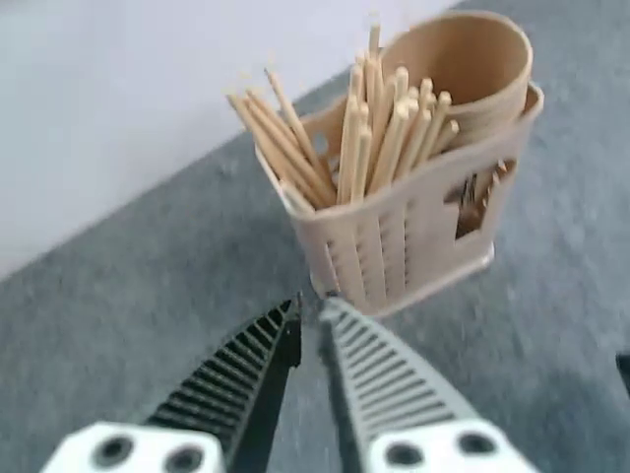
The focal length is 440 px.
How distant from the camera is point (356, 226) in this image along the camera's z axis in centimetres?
23.5

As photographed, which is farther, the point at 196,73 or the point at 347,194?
the point at 196,73

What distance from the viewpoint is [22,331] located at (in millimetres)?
400

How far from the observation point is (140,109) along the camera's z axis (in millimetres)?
414

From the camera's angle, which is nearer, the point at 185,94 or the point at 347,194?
the point at 347,194

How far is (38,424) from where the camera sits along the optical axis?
34.8 cm

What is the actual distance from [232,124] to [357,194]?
0.296 m

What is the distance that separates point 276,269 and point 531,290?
0.659 ft

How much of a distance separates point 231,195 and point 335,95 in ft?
0.537

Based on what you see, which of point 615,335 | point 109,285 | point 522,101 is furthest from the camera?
point 109,285

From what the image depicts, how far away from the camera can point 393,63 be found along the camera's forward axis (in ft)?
0.800

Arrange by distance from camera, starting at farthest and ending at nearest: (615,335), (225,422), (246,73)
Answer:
1. (246,73)
2. (615,335)
3. (225,422)

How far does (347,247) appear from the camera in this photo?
249 millimetres

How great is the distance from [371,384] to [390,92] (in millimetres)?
154

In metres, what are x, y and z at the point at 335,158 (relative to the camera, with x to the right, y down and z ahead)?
(0.013, -0.048, 0.278)

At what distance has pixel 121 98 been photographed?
0.397 metres

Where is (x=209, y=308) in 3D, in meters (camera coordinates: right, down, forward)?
(-0.089, 0.062, 0.375)

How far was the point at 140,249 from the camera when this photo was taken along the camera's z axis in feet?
1.399

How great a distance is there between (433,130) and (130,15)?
282 mm

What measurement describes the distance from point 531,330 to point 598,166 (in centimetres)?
16.5

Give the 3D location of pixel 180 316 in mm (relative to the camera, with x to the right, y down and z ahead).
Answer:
(-114, 69, 376)

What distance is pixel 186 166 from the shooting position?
48.0cm

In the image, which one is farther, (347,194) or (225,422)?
(347,194)
